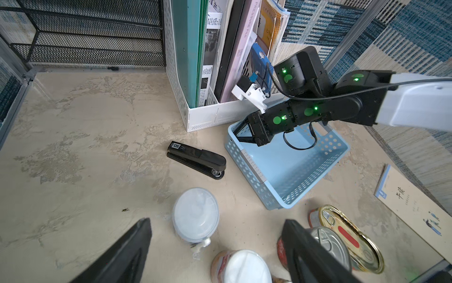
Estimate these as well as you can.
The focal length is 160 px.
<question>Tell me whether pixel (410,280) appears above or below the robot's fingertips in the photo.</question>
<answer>below</answer>
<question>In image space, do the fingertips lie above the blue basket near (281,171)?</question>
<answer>no</answer>
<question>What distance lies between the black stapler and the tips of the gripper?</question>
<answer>26.7 cm</answer>
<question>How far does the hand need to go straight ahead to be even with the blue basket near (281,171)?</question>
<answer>29.2 cm</answer>
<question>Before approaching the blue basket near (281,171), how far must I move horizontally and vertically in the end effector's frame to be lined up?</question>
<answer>right: 17.5 cm, down: 19.1 cm</answer>
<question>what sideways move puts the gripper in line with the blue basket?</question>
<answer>right: 17.5 cm</answer>
